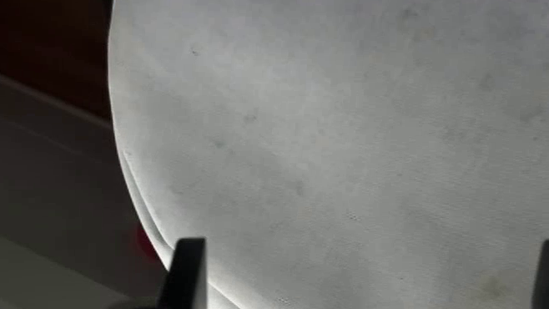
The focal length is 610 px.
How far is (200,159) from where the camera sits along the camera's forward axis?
36.0 centimetres

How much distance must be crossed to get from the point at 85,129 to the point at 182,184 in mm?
1076

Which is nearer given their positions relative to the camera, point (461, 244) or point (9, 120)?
point (461, 244)

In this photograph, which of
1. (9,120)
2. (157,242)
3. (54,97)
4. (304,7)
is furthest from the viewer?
(54,97)

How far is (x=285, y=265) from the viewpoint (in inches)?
14.62

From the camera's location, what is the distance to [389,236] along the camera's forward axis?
0.356 meters

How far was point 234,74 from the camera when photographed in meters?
0.340

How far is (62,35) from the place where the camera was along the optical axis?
1.440 meters

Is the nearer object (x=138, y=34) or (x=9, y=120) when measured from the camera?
(x=138, y=34)

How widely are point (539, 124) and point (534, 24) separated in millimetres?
49

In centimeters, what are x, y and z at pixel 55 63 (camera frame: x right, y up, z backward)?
(-52.6, 21.7, -147.0)

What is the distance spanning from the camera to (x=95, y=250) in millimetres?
976

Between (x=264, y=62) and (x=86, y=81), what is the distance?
121.8 centimetres

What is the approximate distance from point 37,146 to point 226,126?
987 millimetres

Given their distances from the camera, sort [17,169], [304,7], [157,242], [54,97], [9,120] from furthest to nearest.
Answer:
[54,97] → [9,120] → [17,169] → [157,242] → [304,7]

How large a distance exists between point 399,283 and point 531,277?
0.237 feet

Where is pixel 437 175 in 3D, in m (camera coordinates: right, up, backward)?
(0.089, -0.012, -0.337)

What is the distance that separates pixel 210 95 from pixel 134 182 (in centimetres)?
7.6

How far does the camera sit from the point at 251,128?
34.9 cm

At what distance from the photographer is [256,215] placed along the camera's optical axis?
365mm

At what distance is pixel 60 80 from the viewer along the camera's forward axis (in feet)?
4.860

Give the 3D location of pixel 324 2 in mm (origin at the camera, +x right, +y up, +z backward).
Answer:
(25, 77, -319)
